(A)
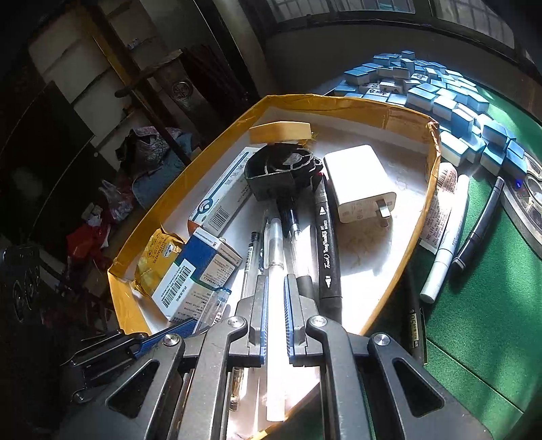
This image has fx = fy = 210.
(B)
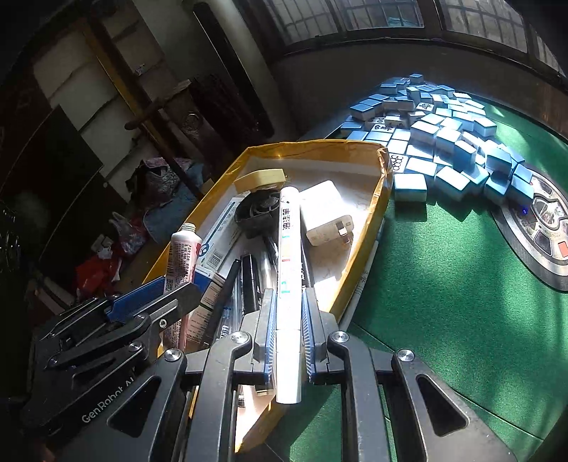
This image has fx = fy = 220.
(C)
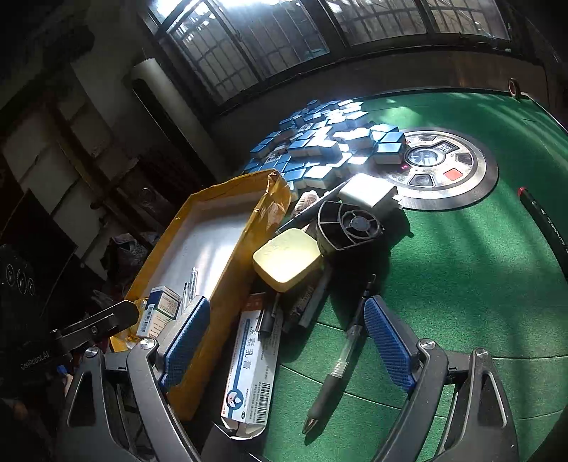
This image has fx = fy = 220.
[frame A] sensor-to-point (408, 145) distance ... 16.6 cm
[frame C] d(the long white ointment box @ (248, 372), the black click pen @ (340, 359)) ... 7.8 cm
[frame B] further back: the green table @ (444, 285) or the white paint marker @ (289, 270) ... the green table
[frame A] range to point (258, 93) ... 145.4 cm
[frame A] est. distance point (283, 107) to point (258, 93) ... 154.8 cm
